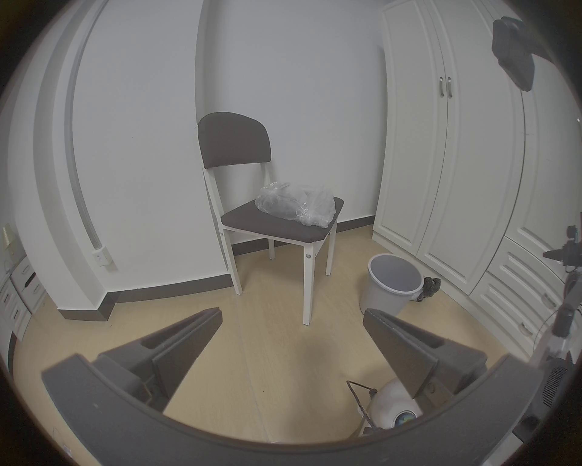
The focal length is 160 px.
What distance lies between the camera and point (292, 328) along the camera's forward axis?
0.590 meters

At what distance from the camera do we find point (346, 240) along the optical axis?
1.183m

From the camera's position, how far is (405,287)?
1.862 feet

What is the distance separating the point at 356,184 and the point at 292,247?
69.5cm

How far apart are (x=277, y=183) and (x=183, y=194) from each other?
37.2 centimetres

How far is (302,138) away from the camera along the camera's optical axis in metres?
0.857

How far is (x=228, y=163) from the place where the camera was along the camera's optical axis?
1.703 feet

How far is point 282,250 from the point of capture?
1.091 meters

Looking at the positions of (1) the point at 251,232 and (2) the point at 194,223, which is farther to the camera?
(2) the point at 194,223

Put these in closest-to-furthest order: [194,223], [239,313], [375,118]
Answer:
1. [194,223]
2. [239,313]
3. [375,118]

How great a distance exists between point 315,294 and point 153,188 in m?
0.856

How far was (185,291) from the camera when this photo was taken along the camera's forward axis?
0.709m

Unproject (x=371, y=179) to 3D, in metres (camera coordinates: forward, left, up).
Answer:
(1.172, -0.671, 0.447)

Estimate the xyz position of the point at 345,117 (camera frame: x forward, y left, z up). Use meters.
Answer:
(0.870, -0.368, 0.776)

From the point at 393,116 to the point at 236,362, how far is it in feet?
4.841

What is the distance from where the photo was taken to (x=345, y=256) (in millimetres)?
1007

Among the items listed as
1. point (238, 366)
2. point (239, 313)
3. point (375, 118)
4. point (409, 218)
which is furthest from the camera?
point (375, 118)

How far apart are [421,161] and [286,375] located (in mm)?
1168

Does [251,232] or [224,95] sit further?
[224,95]

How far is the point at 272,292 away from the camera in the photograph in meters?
0.766

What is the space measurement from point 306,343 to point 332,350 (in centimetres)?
10.1

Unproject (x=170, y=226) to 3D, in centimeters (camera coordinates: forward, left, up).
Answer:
(56.0, 50.3, 2.9)
